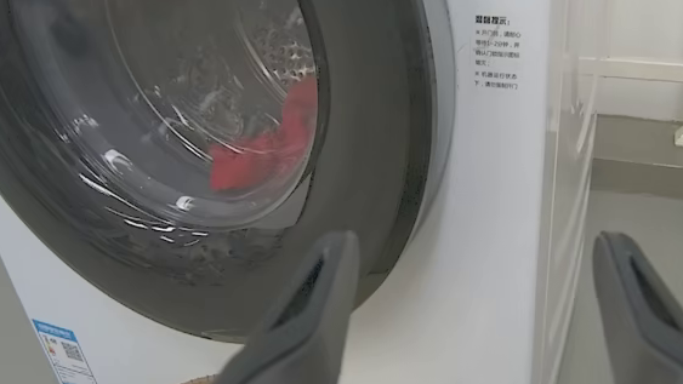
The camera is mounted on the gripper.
The camera is separated from the spot at 541,49 by 0.339 m.
The photo places the spot at 188,200 at a depth of 0.573 m.
The distance between the lens and the spot at 658,183 is 1.031 m.
The spot at 26,336 sits 0.937 m from the camera.
Between the spot at 75,0 and the spot at 447,188, the one closer to the camera is the spot at 447,188.
The distance between the lens and the spot at 619,68 is 1.042 m.
